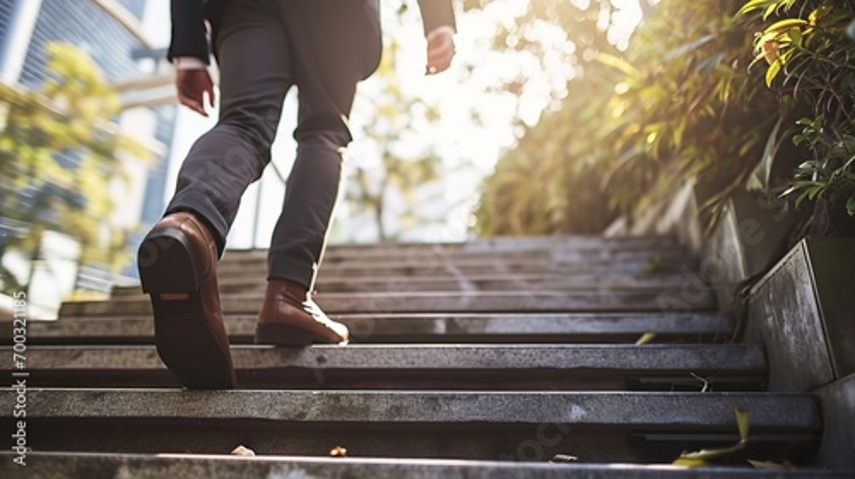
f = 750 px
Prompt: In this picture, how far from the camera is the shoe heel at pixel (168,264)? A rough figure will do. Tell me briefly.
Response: The shoe heel at pixel (168,264) sits 106 cm from the camera.

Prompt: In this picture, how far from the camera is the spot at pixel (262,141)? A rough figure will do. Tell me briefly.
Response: The spot at pixel (262,141) sits 129 cm from the camera.

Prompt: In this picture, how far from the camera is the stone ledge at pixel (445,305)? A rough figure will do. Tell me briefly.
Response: The stone ledge at pixel (445,305) sits 190 cm from the camera.

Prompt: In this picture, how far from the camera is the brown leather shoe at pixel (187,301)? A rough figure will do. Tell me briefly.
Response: The brown leather shoe at pixel (187,301) sits 110 cm from the camera.

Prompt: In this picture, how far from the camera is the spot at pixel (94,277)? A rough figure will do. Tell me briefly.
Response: The spot at pixel (94,277) sits 235 cm from the camera.

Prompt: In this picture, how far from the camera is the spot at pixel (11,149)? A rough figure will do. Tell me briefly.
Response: The spot at pixel (11,149) sits 201 cm from the camera.

